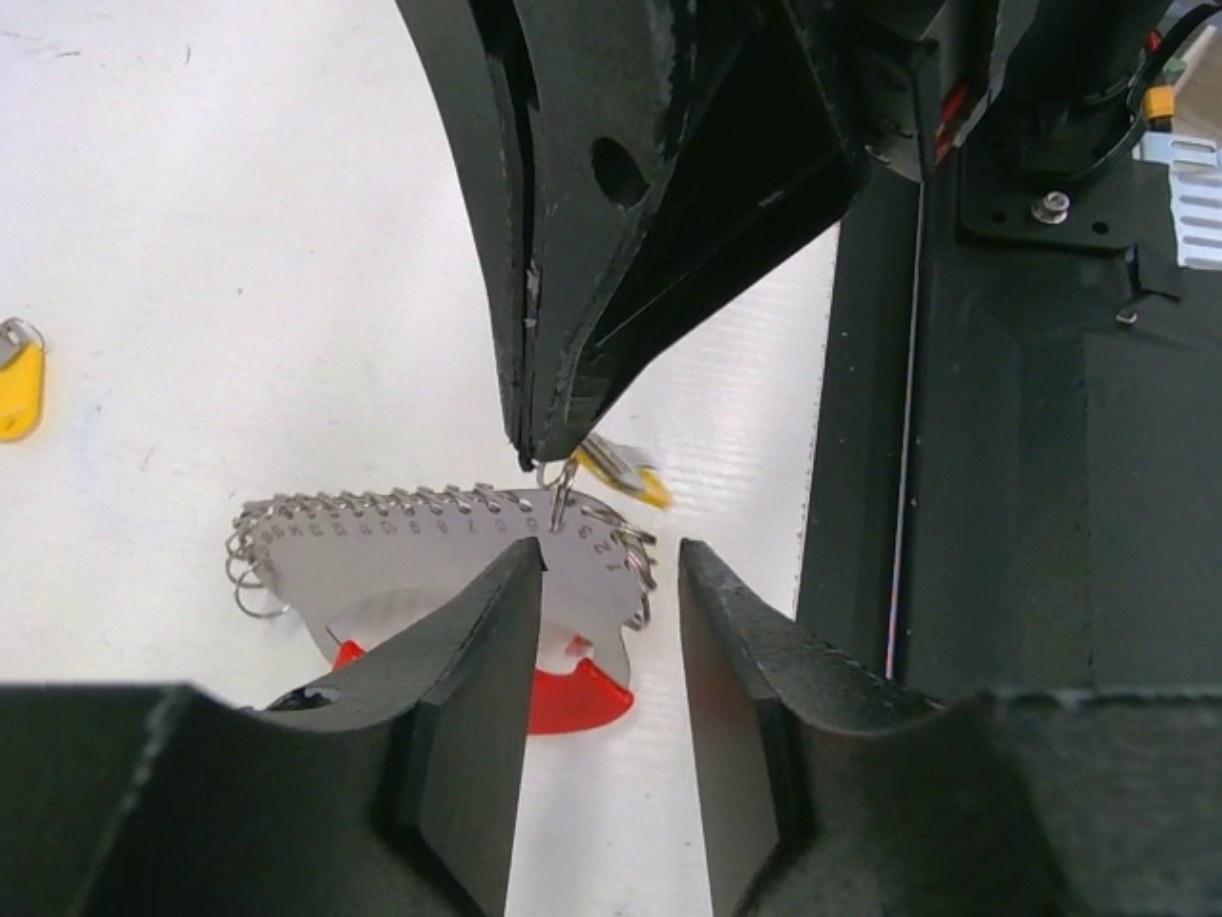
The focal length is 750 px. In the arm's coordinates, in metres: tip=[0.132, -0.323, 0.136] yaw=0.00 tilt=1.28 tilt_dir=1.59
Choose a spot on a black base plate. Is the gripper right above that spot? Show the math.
Black base plate: pixel (1032, 478)
Spot straight below the gripper: (625, 615)
Error right in the picture ≈ 0.148 m
Error up in the picture ≈ 0.062 m
Picture right, in the arm's axes = (cos(yaw), sin(yaw)) = (cos(0.00), sin(0.00)) = (1.000, 0.000)
Picture up, in the arm's axes = (-sin(yaw), cos(yaw)) = (0.000, 1.000)
Move = error right × picture right + error up × picture up = 0.148 × (1.000, 0.000) + 0.062 × (0.000, 1.000) = (0.148, 0.062) m
New position = tip + move = (0.132, -0.323) + (0.148, 0.062) = (0.280, -0.261) m
Length of the move = √(0.148² + 0.062²) = 0.160 m
Lined up (within 0.02 m)? 0.160 ≥ 0.02, so no
